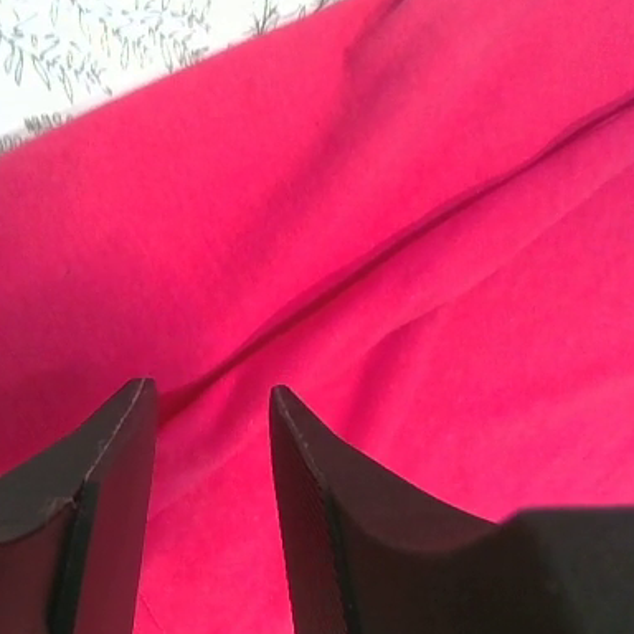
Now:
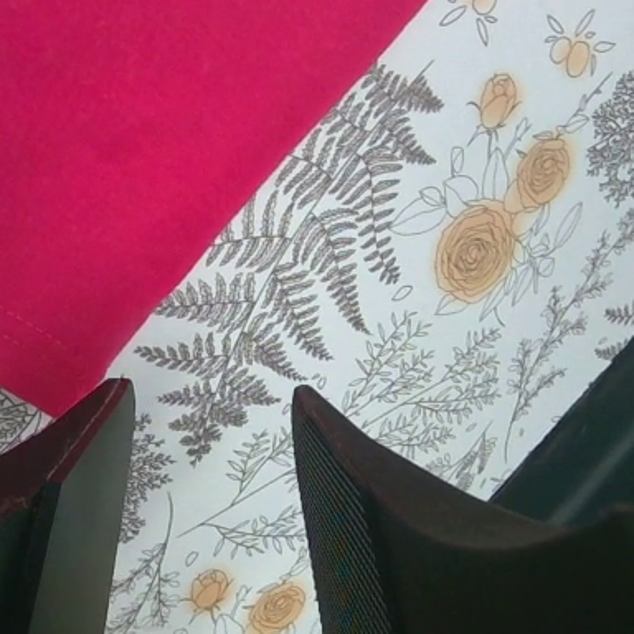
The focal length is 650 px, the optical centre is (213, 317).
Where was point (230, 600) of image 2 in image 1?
out of view
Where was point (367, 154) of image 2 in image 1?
out of view
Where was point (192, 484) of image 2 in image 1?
out of view
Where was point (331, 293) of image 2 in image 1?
out of view
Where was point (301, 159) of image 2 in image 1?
out of view
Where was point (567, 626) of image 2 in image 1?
on the gripper
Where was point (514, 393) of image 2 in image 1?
out of view
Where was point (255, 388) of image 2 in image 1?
out of view
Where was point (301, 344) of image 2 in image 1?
out of view
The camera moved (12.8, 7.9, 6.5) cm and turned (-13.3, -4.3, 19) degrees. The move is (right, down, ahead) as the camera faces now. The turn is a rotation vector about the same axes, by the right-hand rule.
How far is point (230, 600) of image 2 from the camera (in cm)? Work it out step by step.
Match in image 1: out of view, so can't triangulate
Depth by eye ≈ 27.2 cm
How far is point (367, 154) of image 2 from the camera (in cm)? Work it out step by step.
Match in image 1: out of view, so can't triangulate
Depth by eye ≈ 22.2 cm
